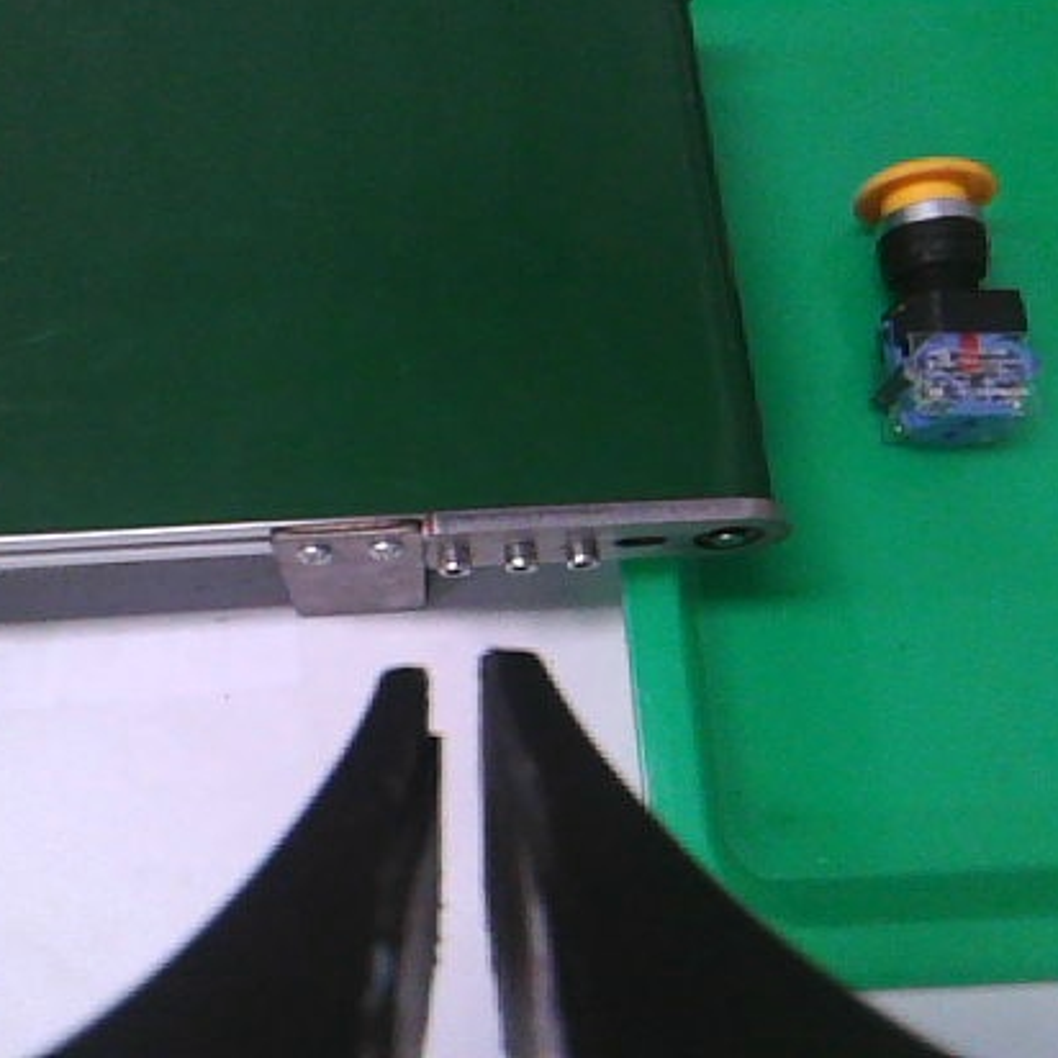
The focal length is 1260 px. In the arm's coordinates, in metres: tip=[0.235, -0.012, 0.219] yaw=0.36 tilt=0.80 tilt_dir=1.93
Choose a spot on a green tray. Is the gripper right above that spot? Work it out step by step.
Green tray: pixel (961, 730)
Where the gripper would land: (480, 913)
Gap right in the image ≈ 0.122 m
Gap up in the image ≈ 0.042 m
Image right, in the arm's axes = (cos(yaw), sin(yaw)) = (cos(0.36), sin(0.36)) = (0.936, 0.352)
Image up, in the arm's axes = (-sin(yaw), cos(yaw)) = (-0.352, 0.936)
Move = gap right * image right + gap up * image up = 0.122 * (0.936, 0.352) + 0.042 * (-0.352, 0.936) = (0.099, 0.082) m
Goal = tip + move = (0.235, -0.012) + (0.099, 0.082) = (0.334, 0.070) m
Length of the move = sqrt(0.099^2 + 0.082^2) = 0.129 m
Lined up (within 0.02 m)? 0.129 >= 0.02, so no
